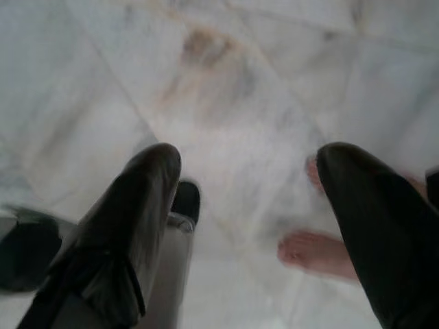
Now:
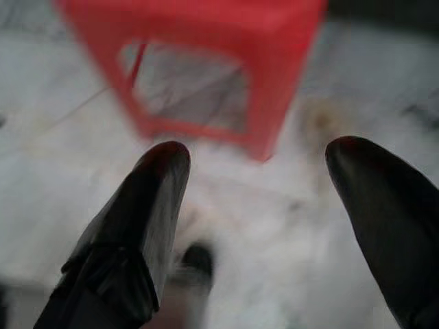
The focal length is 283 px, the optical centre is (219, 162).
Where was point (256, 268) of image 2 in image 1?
[291, 97]
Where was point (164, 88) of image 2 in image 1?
out of view
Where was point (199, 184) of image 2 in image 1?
[232, 17]
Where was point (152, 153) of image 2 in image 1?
on the gripper
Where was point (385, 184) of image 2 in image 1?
on the gripper
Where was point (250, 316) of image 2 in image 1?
[285, 141]
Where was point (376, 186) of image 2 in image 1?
on the gripper
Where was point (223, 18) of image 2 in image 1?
out of view
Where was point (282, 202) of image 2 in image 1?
[317, 31]
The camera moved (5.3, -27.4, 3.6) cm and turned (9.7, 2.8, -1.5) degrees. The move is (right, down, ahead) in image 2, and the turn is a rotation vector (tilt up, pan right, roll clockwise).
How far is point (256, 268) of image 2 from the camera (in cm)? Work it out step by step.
Match in image 1: (291, 97)
Lens distortion: small
Corrected for the turn = (291, 97) rotated by (-9.7, -2.8, 1.5) degrees = (276, 148)
Disparity in y = 148 − 268 = -120 px
Pixels from centre = 148 − 162 = -14 px
Depth = (focal length × move down − pixels from centre × move ahead) / disparity = (283 × (-27.4) − (-14) × 3.6) / (-120) = (-7754.2 − (-50.4)) / (-120) = -7703.8 / (-120) = 64.2 cm
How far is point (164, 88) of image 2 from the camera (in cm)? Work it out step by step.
Match in image 1: out of view, so can't triangulate
Depth ≈ 72.6 cm
